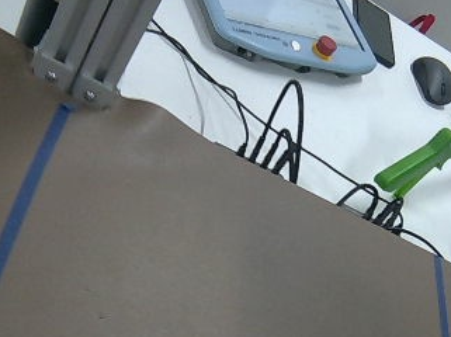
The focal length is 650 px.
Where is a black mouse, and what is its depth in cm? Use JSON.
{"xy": [432, 75], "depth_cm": 114.4}
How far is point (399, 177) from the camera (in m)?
0.818
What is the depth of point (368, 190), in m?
0.836
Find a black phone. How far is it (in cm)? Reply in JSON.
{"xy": [373, 18], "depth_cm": 116.3}
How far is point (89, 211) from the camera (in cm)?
48.4
